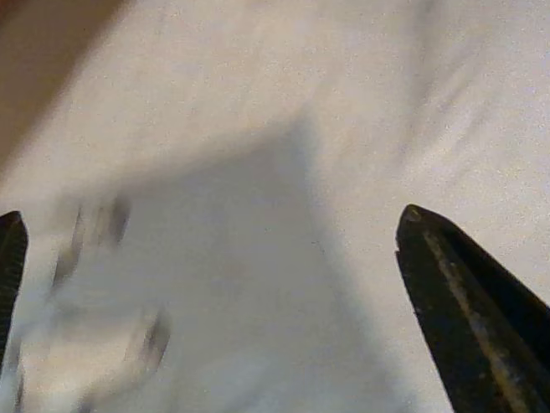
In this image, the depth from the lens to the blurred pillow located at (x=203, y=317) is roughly 36 centimeters.
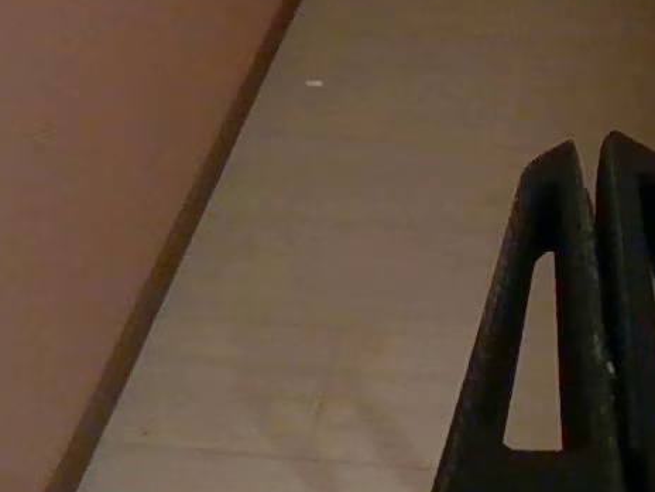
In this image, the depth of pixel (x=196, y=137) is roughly 140 centimeters.
